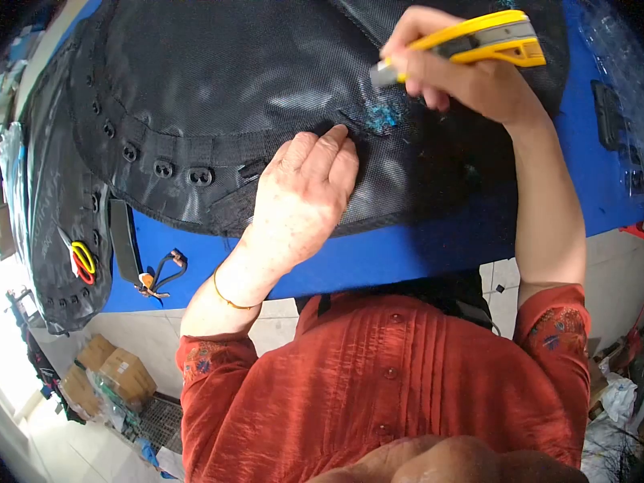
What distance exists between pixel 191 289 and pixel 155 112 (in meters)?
0.28

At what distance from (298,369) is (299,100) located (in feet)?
0.90

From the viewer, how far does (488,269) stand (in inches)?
37.47

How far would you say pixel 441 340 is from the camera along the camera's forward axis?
202mm

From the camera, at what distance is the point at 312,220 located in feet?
0.63

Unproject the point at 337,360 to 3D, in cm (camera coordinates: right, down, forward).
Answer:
(1.5, 11.3, 21.6)

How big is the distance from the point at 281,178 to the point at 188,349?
264 mm

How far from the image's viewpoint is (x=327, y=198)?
18.5cm

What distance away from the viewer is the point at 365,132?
23.1 cm

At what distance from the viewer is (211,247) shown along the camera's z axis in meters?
0.31

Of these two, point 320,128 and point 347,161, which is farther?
point 320,128

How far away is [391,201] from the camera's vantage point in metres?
0.25

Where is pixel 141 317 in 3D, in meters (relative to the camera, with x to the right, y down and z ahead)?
(-1.697, 0.695, 1.772)

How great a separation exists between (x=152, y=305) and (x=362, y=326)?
39.9 centimetres

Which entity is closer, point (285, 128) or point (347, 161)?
point (347, 161)

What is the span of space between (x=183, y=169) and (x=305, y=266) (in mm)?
204

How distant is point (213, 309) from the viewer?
269mm

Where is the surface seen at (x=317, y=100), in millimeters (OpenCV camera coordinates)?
(-5, -148, 227)

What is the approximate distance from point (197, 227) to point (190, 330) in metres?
0.14

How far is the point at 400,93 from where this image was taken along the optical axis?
205mm
